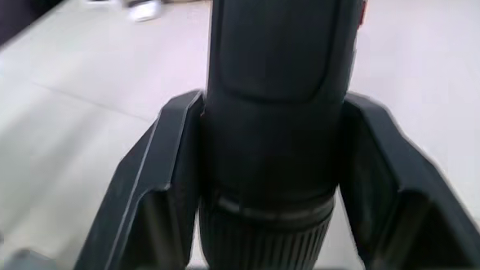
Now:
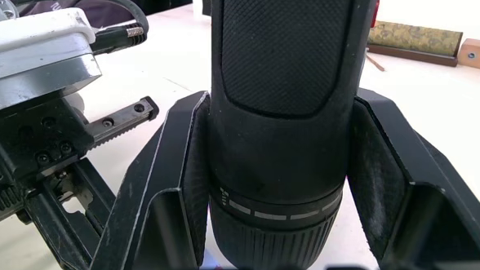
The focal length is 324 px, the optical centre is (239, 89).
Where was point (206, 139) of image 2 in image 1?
on the gripper
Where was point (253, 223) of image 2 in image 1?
on the gripper
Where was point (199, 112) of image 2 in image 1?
on the gripper
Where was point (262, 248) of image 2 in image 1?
on the gripper
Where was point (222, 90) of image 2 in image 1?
on the gripper
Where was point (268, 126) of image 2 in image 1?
moved
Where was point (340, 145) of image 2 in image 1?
on the gripper
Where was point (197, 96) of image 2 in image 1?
on the gripper
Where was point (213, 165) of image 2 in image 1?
on the gripper
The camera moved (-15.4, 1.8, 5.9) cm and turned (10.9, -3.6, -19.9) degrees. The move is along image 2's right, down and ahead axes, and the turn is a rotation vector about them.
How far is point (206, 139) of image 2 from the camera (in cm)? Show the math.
In image 1: it moves with the camera, so can't triangulate
Estimated depth: about 8.4 cm
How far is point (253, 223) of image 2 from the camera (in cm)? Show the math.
In image 1: it moves with the camera, so can't triangulate
Estimated depth: about 8.1 cm
